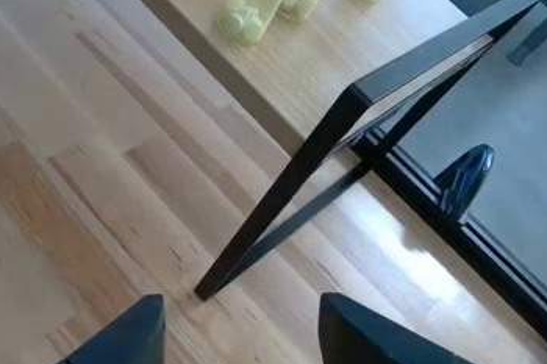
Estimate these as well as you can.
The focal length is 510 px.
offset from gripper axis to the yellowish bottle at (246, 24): 0.3 inches right, then 2.4 inches up
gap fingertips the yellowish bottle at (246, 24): 6.0 inches
